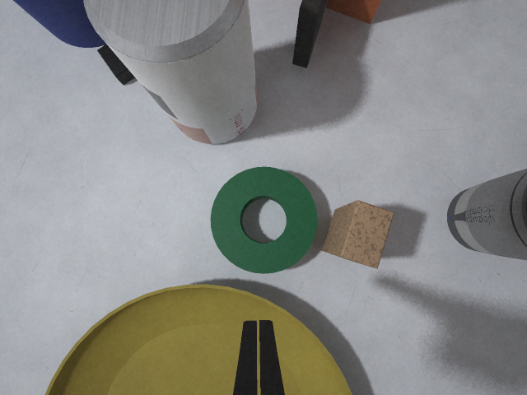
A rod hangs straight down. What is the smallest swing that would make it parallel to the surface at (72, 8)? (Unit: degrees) about 2°
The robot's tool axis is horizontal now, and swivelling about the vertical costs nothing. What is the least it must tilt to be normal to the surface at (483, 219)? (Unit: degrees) about 2°
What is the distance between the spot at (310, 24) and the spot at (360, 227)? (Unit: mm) about 127 millimetres
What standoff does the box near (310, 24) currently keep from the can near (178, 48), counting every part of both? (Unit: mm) about 34 millimetres
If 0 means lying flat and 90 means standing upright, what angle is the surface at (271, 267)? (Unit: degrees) about 0°
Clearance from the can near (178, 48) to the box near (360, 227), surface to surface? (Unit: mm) about 87 millimetres
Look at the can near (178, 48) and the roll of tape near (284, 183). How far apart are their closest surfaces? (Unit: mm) about 28 millimetres
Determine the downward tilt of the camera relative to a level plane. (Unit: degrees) about 83°
